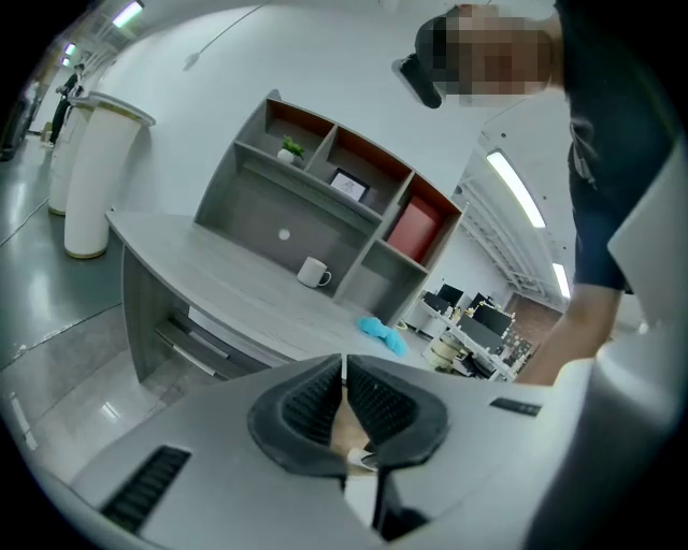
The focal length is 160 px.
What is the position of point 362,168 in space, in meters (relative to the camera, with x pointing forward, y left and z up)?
(0.603, -0.078, 0.445)

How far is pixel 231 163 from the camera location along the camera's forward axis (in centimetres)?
48.6

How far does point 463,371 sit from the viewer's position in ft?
8.50

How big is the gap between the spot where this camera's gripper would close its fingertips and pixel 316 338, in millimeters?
243

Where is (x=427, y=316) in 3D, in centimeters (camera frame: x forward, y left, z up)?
(382.7, -213.7, -108.5)

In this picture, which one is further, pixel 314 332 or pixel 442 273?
pixel 442 273

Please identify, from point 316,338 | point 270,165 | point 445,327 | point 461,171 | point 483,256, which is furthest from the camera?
point 483,256

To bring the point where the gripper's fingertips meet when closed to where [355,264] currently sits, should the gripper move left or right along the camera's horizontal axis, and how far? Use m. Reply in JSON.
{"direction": "right", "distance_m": 0.030}

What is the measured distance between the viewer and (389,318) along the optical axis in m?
0.67

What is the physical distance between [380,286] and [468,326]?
2323mm

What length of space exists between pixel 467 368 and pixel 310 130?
423.7cm

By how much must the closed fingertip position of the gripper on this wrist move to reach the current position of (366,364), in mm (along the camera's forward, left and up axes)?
(-18, -6, -3)

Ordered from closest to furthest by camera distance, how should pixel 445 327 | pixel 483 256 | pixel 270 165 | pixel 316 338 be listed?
pixel 316 338 < pixel 270 165 < pixel 445 327 < pixel 483 256

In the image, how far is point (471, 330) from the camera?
1974 millimetres

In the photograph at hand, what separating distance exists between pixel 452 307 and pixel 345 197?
3123 mm

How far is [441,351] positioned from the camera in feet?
7.74

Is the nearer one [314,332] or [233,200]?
[314,332]

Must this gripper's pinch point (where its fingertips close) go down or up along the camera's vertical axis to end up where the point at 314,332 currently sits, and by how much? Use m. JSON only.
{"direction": "down", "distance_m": 0.076}

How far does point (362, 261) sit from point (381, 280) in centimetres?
12.3

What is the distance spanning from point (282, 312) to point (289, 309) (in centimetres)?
2.6

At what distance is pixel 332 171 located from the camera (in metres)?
0.60

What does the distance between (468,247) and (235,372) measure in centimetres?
479.2

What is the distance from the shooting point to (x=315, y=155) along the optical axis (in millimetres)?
460

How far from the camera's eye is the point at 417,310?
3.79 meters

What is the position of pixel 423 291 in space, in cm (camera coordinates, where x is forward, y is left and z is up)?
(370.4, -192.1, -42.4)

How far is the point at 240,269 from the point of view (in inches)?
16.13

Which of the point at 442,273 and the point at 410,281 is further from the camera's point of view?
the point at 442,273
